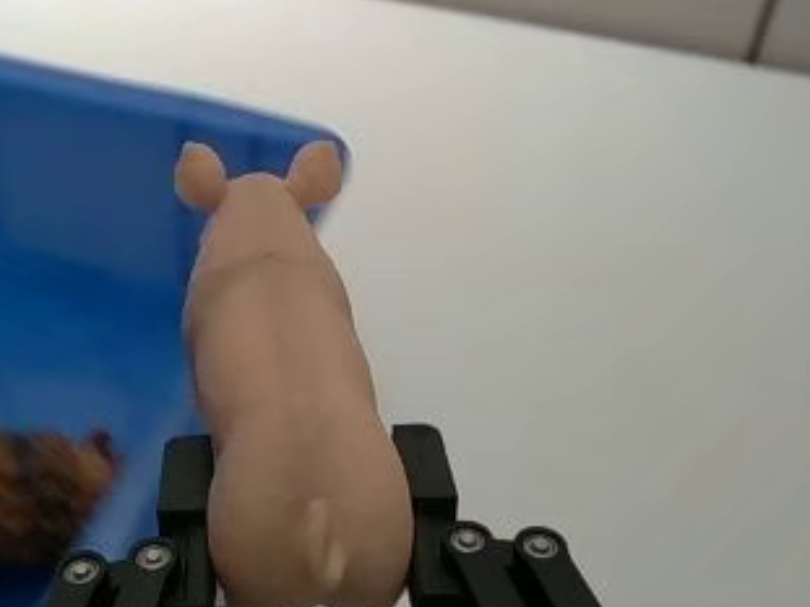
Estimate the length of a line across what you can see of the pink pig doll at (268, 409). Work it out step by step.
True size ≈ 2.7 cm
Endpoints: (203, 416), (377, 398)
Size in pixels = √((377 - 203)² + (416 - 398)²) = 175 px
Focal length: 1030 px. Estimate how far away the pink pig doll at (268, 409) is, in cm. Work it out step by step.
Distance from the camera = focal length × true size / size in pixels = 1030 × 2.7 / 175 = 15.9 cm
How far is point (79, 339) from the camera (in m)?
0.333
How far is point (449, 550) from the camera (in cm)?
14.1
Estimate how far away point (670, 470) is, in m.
0.307
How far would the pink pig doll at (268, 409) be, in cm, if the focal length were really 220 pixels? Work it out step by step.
Distance from the camera = focal length × true size / size in pixels = 220 × 2.7 / 175 = 3.4 cm
